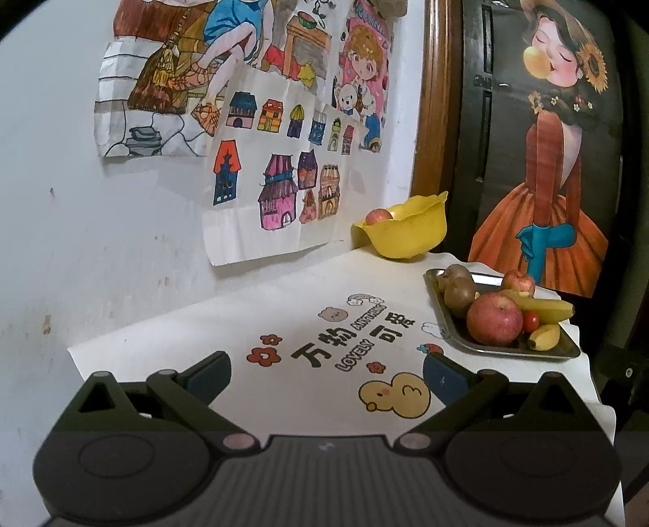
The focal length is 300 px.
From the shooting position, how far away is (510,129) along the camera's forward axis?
0.779 meters

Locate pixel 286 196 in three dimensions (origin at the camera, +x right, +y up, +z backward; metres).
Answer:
(-0.060, 0.129, -0.440)

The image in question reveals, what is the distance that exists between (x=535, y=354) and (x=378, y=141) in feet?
1.938

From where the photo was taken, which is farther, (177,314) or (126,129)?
(177,314)

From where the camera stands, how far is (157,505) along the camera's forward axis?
0.035 m

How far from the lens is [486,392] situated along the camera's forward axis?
0.257 ft

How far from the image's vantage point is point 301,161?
442 mm

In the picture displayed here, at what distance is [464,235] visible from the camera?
3.100 feet

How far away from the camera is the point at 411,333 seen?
34.8cm

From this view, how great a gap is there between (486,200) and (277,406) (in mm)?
955

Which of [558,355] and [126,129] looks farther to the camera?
[558,355]

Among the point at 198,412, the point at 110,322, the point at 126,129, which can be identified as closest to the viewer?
the point at 198,412

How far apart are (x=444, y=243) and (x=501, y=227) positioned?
0.706 ft

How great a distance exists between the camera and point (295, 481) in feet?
0.153

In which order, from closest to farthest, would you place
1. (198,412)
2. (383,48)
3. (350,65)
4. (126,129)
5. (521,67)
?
(198,412)
(126,129)
(350,65)
(383,48)
(521,67)

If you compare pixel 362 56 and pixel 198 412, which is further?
pixel 362 56

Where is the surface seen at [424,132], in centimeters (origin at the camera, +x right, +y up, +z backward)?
(26.0, 39.7, -70.4)

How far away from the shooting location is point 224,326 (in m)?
0.309

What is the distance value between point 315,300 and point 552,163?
97.5 centimetres

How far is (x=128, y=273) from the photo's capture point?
10.37 inches

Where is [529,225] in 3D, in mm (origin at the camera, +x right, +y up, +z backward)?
(705, 193, -860)

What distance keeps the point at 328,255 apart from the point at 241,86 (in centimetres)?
35.6

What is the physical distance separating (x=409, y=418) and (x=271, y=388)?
114mm
